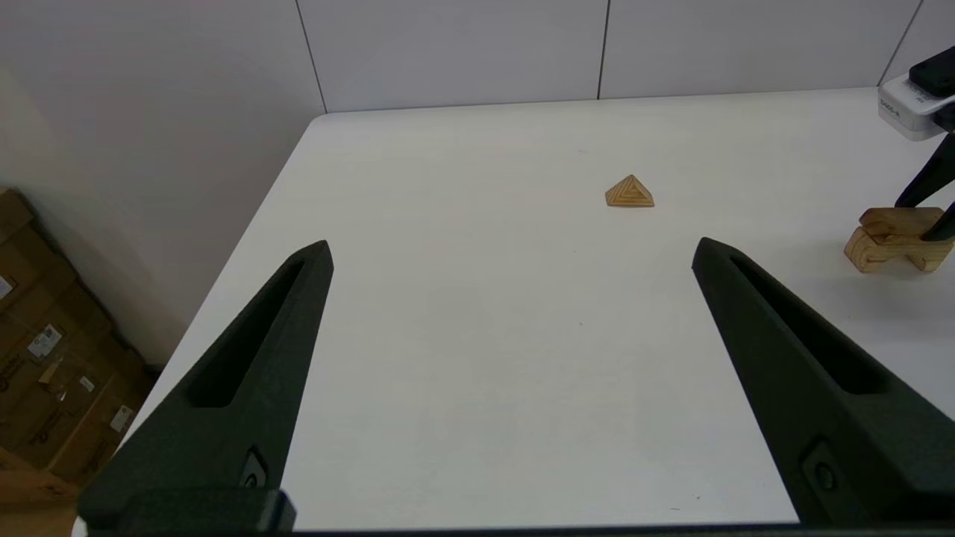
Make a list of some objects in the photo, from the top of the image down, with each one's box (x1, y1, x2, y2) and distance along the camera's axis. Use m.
- wooden triangle block: [605, 175, 654, 207]; 0.494 m
- brown cardboard box: [0, 226, 55, 310]; 0.891 m
- brown cardboard box: [0, 257, 75, 357]; 0.888 m
- brown cardboard box: [0, 284, 110, 420]; 0.996 m
- brown cardboard box: [0, 354, 114, 468]; 0.945 m
- brown cardboard box: [50, 375, 144, 486]; 1.093 m

